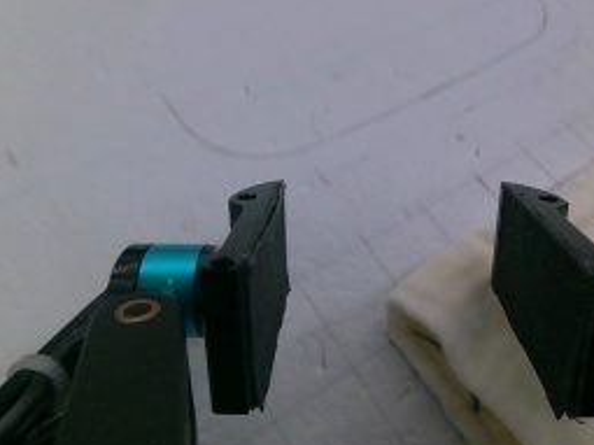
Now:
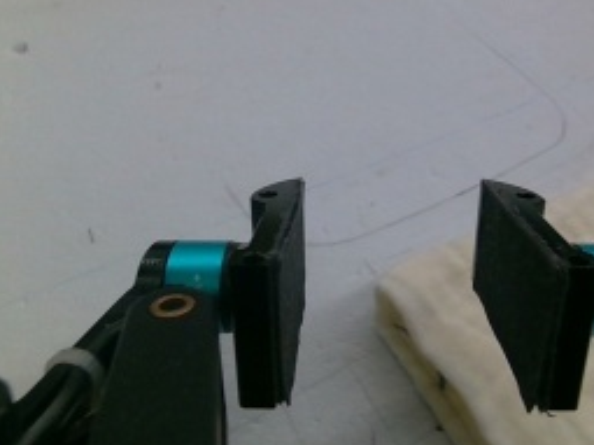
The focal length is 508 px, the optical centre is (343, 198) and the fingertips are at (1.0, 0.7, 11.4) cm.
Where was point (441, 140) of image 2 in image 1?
[406, 39]
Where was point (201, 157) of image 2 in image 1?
[135, 68]
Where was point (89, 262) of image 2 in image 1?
[10, 186]
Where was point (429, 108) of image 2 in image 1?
[394, 4]
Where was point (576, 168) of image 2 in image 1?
[558, 62]
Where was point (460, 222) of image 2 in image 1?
[425, 126]
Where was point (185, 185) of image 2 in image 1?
[117, 100]
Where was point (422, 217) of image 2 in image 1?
[383, 122]
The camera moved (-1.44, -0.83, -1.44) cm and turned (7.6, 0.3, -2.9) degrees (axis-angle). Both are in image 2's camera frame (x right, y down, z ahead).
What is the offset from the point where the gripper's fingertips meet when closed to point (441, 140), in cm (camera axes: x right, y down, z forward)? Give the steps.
Same point in image 1: (406, 39)
Lens distortion: small
Without the rotation = (406, 39) rotated by (-7.6, -0.3, 2.9) degrees = (407, 114)
Parallax in x = 407 - 441 = -34 px
Pixels from centre = 407 - 343 = 64 px
Depth = (focal length * move right - pixels from centre * move ahead) / parallax = (508 * (-1.44) - 64 * (-1.44)) / (-34) = (-731.52 - (-92.16)) / (-34) = -639.36 / (-34) = 18.8 cm
Right of the camera = (x - centre x) * depth / focal length = (441 - 343) * 18.8 / 508 = 3.6 cm
Down from the camera = (y - centre y) * depth / focal length = (140 - 198) * 18.8 / 508 = -2.1 cm
Offset = (right, down, depth) - fingertips = (3.6, -2.1, 18.8) - (1.0, 0.7, 11.4) = (2.6, -2.8, 7.4) cm
Would closing now pinch that exact spot? no
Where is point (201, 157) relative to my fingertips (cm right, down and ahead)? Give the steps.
Same point in image 1: (135, 68)
Lens distortion: small
Without the rotation = (135, 68) rotated by (-7.6, -0.3, 2.9) degrees = (142, 128)
Parallax in x = 142 - 201 = -59 px
Pixels from centre = 142 - 343 = -201 px
Depth = (focal length * move right - pixels from centre * move ahead) / parallax = (508 * (-1.44) - (-201) * (-1.44)) / (-59) = (-731.52 - 289.44) / (-59) = -1020.96 / (-59) = 17.3 cm
Right of the camera = (x - centre x) * depth / focal length = (201 - 343) * 17.3 / 508 = -4.8 cm
Down from the camera = (y - centre y) * depth / focal length = (157 - 198) * 17.3 / 508 = -1.4 cm
Offset = (right, down, depth) - fingertips = (-4.8, -1.4, 17.3) - (1.0, 0.7, 11.4) = (-5.8, -2.1, 5.9) cm
Would closing now pinch that exact spot? no
